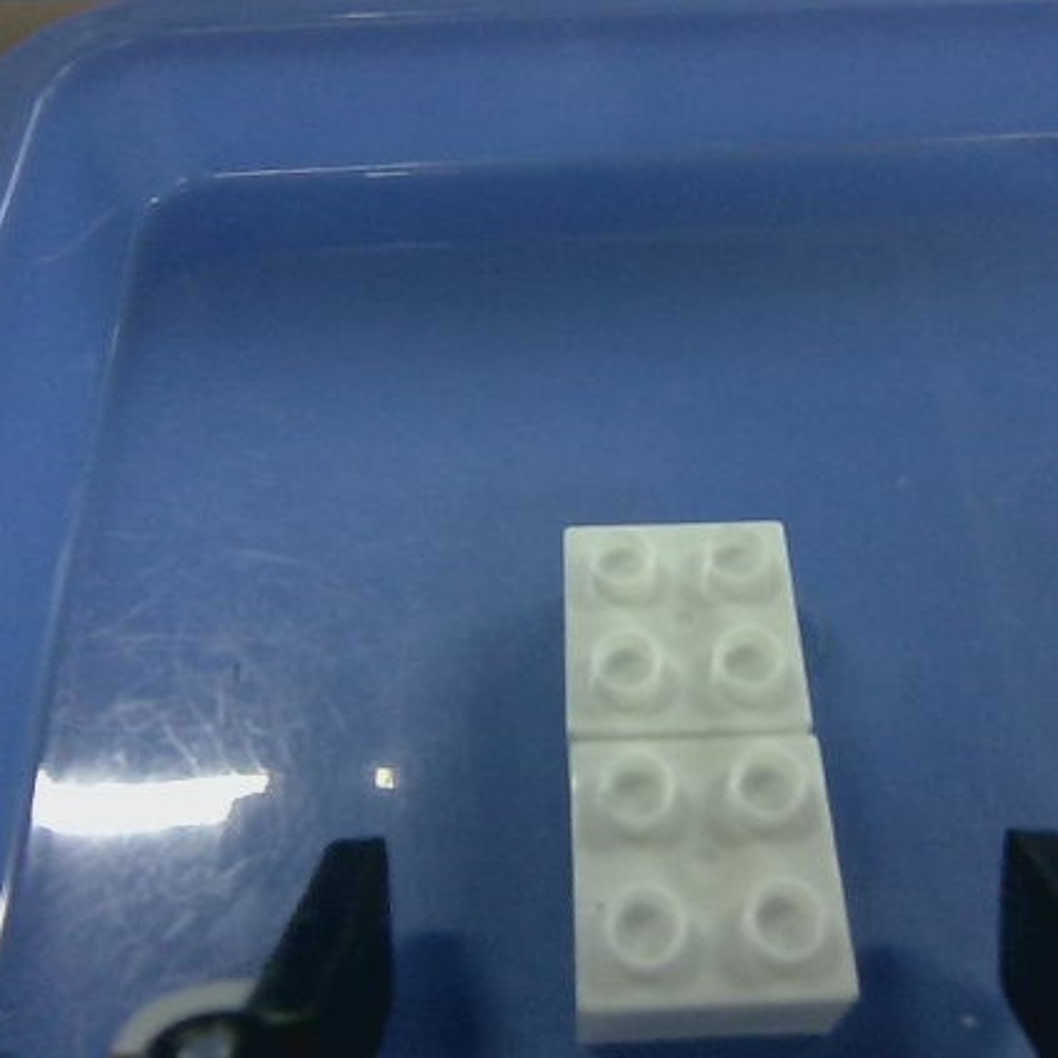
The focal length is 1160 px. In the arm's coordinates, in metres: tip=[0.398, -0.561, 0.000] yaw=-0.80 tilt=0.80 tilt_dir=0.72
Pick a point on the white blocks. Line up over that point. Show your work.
White blocks: at (701, 771)
Going straight down, the gripper lands at: (691, 876)
Error right in the picture ≈ 0.001 m
Error up in the picture ≈ 0.006 m
Picture right, in the arm's axes = (cos(yaw), sin(yaw)) = (cos(-0.80), sin(-0.80)) = (0.697, -0.717)
Picture up, in the arm's axes = (-sin(yaw), cos(yaw)) = (0.717, 0.697)
Move = error right × picture right + error up × picture up = 0.001 × (0.697, -0.717) + 0.006 × (0.717, 0.697) = (0.005, 0.003) m
Target = tip + move = (0.398, -0.561) + (0.005, 0.003) = (0.403, -0.558) m
Distance to move = √(0.005² + 0.003²) = 0.006 m
Already lined up (within 0.02 m)? 0.006 < 0.02, so yes
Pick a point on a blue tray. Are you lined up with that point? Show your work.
Blue tray: at (26, 358)
Going straight down, the gripper lands at: (691, 876)
Error right in the picture ≈ -0.106 m
Error up in the picture ≈ 0.078 m
Picture right, in the arm's axes = (cos(yaw), sin(yaw)) = (cos(-0.80), sin(-0.80)) = (0.697, -0.717)
Picture up, in the arm's axes = (-sin(yaw), cos(yaw)) = (0.717, 0.697)
Move = error right × picture right + error up × picture up = -0.106 × (0.697, -0.717) + 0.078 × (0.717, 0.697) = (-0.018, 0.130) m
Target = tip + move = (0.398, -0.561) + (-0.018, 0.130) = (0.380, -0.431) m
Distance to move = √((-0.018)² + 0.130²) = 0.131 m
Lined up (within 0.02 m)? 0.131 ≥ 0.02, so no
